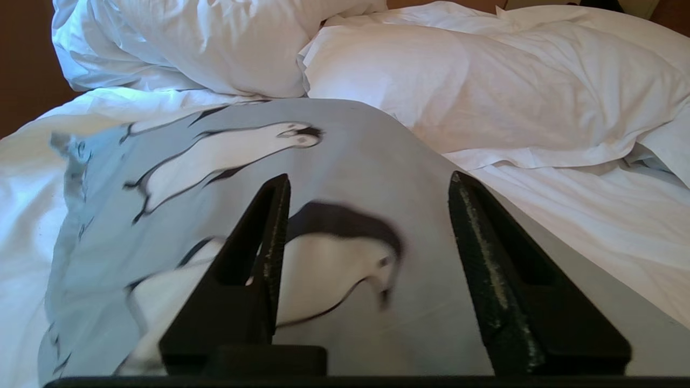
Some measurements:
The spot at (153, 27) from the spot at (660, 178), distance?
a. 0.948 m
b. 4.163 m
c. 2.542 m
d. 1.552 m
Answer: a.
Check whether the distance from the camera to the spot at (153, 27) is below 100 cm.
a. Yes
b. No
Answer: a.
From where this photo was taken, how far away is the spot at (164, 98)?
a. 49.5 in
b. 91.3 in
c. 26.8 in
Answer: c.
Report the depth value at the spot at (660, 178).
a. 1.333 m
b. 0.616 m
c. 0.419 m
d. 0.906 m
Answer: b.
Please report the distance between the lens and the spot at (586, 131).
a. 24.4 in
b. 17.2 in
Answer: a.
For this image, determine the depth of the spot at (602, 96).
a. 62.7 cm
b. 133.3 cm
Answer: a.
